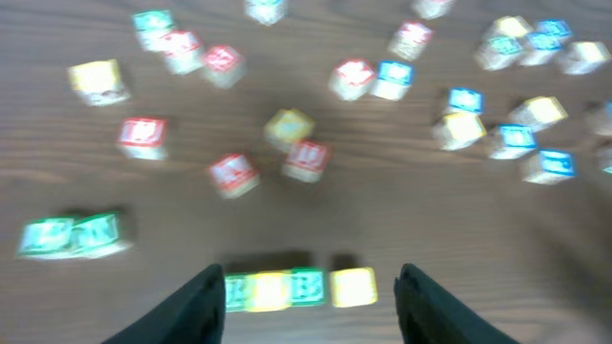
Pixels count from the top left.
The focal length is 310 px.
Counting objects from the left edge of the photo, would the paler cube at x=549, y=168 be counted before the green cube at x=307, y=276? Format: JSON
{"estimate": "no"}

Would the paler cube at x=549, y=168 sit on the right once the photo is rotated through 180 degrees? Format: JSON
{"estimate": "no"}

